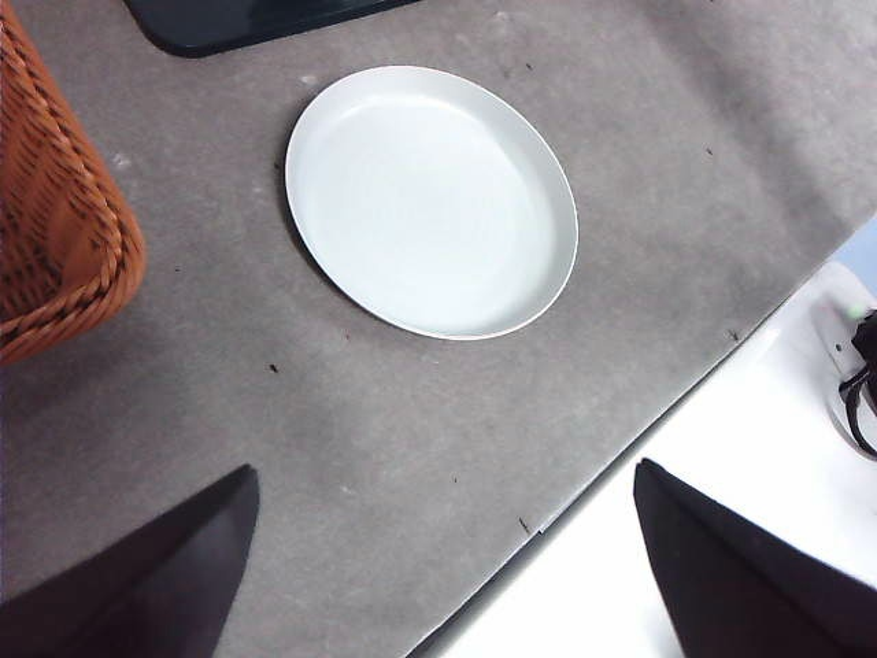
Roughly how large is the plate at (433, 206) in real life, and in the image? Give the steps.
Real size ≈ 18.9 cm
Opposite edges: (322, 93), (541, 313)
Size in pixels = √((541 - 322)² + (313 - 93)²) = 310 px
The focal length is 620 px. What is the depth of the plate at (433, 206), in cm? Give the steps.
Distance = focal length × real size / size in pixels = 620 × 18.9 / 310 = 37.8 cm
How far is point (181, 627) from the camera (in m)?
0.094
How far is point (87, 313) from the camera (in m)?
0.244
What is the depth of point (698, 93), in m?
0.535
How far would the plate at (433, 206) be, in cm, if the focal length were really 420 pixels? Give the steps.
Distance = focal length × real size / size in pixels = 420 × 18.9 / 310 = 25.6 cm
